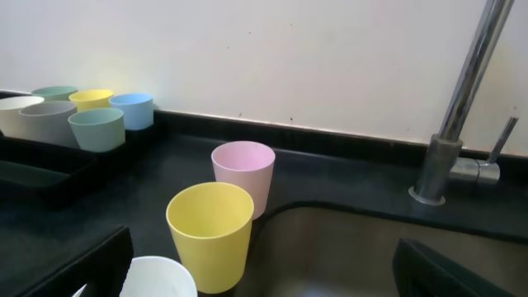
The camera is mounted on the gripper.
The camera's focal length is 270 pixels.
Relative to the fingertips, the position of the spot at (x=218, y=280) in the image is lower.
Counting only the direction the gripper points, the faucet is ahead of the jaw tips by 23.4 cm.
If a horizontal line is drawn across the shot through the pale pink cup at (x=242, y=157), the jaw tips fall below it.
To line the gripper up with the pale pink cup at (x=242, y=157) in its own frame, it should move 3.0 cm left and 9.9 cm down.
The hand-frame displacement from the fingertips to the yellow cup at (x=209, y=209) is 5.6 cm left, 10.4 cm down and 14.1 cm forward.
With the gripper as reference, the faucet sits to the right.
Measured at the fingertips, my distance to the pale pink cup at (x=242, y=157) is 25.8 cm.
